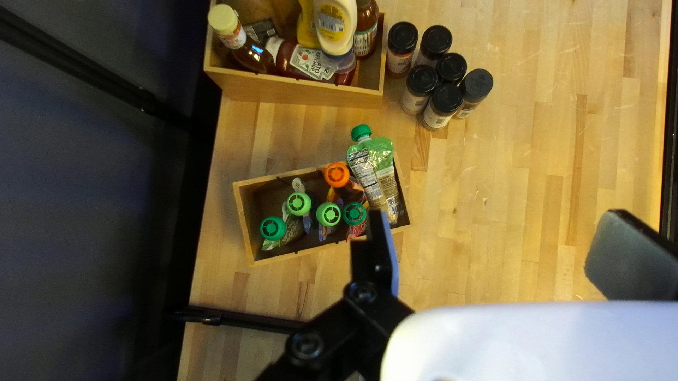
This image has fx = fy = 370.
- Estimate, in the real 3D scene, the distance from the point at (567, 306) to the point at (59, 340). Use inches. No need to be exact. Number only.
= 29
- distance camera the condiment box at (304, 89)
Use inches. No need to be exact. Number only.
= 24
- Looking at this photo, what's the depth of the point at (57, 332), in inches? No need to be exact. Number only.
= 23
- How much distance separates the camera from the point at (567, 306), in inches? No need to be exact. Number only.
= 3
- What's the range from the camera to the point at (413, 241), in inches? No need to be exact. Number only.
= 25
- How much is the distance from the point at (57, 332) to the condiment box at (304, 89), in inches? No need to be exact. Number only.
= 22
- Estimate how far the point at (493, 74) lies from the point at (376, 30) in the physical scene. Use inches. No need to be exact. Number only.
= 9
